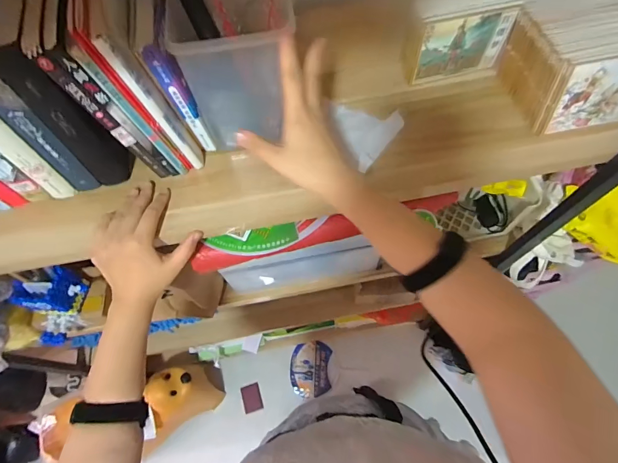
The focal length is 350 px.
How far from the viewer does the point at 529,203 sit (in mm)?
689

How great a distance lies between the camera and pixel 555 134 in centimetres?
47.7

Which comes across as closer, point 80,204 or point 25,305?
point 80,204

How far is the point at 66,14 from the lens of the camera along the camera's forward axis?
322 millimetres

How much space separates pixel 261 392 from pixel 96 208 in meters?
1.22

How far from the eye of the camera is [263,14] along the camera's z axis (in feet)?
1.38

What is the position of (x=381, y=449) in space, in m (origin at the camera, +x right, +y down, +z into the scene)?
(0.065, 0.196, 0.315)

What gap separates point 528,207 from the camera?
2.250 ft

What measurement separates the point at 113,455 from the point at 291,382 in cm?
119.5

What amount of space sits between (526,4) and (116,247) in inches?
23.88

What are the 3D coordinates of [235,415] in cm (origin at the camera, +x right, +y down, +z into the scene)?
(-30.5, 76.6, 145.8)

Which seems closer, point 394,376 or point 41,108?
point 41,108

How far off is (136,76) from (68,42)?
59 mm

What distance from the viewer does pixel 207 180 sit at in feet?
1.72

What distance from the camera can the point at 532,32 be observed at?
1.478 feet

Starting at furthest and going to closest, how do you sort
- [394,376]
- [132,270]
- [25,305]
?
1. [394,376]
2. [25,305]
3. [132,270]

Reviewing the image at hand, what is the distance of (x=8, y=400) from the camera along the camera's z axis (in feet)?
3.42

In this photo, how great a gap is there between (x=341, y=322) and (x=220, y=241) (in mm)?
1008

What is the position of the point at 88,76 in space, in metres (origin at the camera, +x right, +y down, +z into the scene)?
(-0.213, -0.149, 0.338)

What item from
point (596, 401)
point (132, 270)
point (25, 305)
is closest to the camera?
point (596, 401)

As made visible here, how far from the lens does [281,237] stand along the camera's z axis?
0.49 meters

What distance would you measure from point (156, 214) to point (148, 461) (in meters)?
1.34
